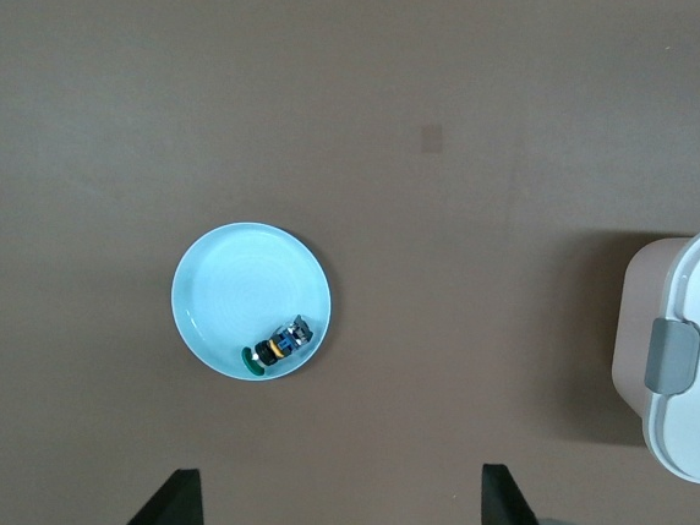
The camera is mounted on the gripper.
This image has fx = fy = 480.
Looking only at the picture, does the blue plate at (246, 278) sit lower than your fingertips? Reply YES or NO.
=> NO
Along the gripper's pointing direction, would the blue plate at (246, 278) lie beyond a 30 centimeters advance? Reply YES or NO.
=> YES
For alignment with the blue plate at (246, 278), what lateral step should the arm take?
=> 5.5 inches left
